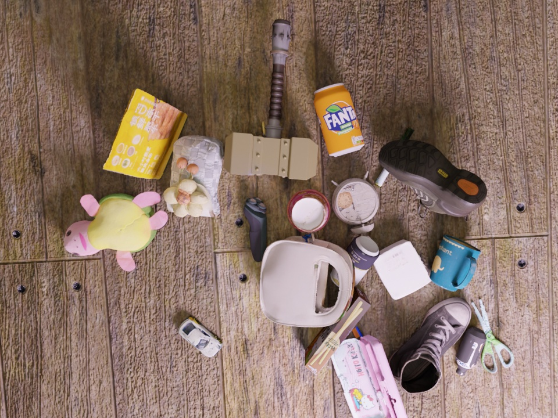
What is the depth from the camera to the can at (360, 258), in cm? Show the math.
Opposite edges: (371, 238), (338, 286)
True size across the line of sight ≈ 12.5 cm
Size in the image = √((371 - 338)² + (286 - 238)²) = 58 px
Focal length ≈ 530 px
Depth = focal length × true size / size in the image = 530 × 12.5 / 58 = 114.2 cm
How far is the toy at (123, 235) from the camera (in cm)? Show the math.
Opposite edges: (69, 226), (164, 226)
True size across the line of sight ≈ 20.5 cm
Size in the image = 164 - 69 = 95 px
Depth = focal length × true size / size in the image = 530 × 20.5 / 95 = 114.4 cm
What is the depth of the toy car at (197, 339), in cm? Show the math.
Opposite edges: (181, 322), (217, 352)
True size across the line of sight ≈ 10.4 cm
Size in the image = √((217 - 181)² + (352 - 322)²) = 47 px
Depth = focal length × true size / size in the image = 530 × 10.4 / 47 = 117.3 cm
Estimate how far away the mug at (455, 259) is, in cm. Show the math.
Opposite edges: (464, 241), (446, 290)
True size across the line of sight ≈ 11.0 cm
Size in the image = √((464 - 446)² + (290 - 241)²) = 52 px
Depth = focal length × true size / size in the image = 530 × 11.0 / 52 = 112.1 cm
